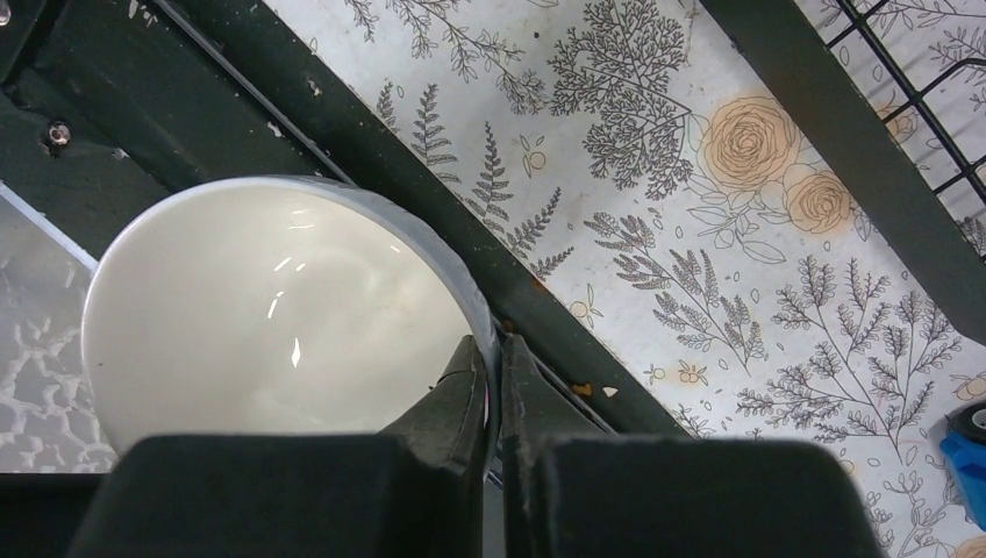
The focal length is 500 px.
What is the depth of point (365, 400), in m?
0.177
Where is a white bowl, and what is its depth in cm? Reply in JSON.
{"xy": [285, 305], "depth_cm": 16.9}
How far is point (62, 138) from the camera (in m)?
0.239
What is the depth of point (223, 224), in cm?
14.1
